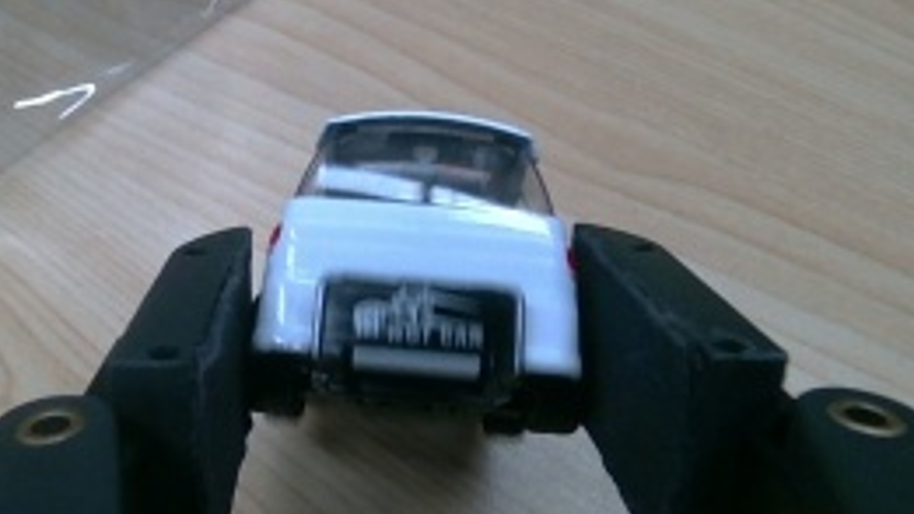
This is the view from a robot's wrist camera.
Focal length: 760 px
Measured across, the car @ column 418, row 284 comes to 3.8 centimeters.
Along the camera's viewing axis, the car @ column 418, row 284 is 8.8 centimeters out.
